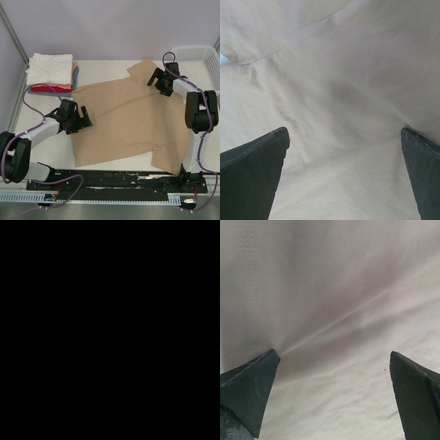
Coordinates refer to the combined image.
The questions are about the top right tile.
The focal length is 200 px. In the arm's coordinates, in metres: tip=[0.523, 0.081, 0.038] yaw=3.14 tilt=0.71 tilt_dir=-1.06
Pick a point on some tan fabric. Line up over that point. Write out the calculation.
Tan fabric: pixel (382, 68)
Going straight down, the gripper lands at: (356, 124)
Gap right in the picture ≈ 0.022 m
Gap up in the picture ≈ 0.047 m
Picture right, in the arm's axes = (cos(yaw), sin(yaw)) = (cos(3.14), sin(3.14)) = (-1.000, 0.002)
Picture up, in the arm's axes = (-sin(yaw), cos(yaw)) = (-0.002, -1.000)
Move = gap right × picture right + gap up × picture up = 0.022 × (-1.000, 0.002) + 0.047 × (-0.002, -1.000) = (-0.022, -0.047) m
Target = tip + move = (0.523, 0.081) + (-0.022, -0.047) = (0.501, 0.034) m
Length of the move = √((-0.022)² + (-0.047)²) = 0.052 m
Already lined up (within 0.02 m)? 0.052 ≥ 0.02, so no
